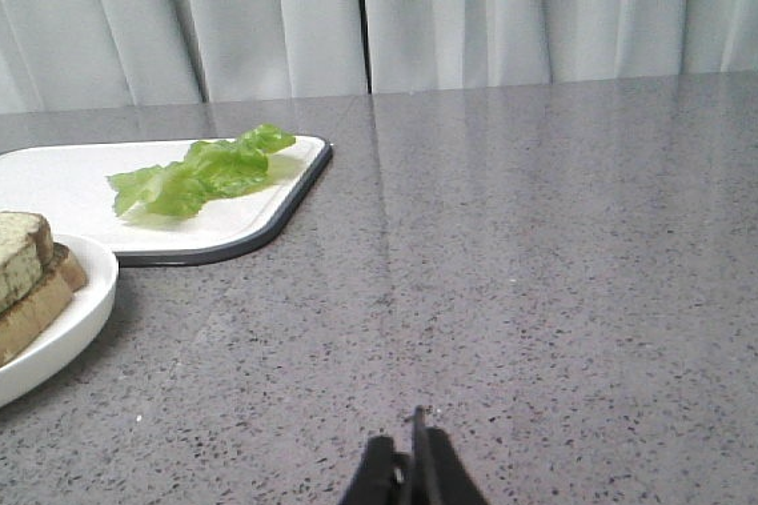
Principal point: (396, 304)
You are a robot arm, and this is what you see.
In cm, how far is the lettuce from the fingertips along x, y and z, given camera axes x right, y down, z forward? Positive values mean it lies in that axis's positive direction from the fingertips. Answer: (-13.0, -12.7, 34.7)
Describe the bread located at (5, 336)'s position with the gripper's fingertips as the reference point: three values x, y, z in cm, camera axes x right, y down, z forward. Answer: (-17.4, -1.8, 17.4)
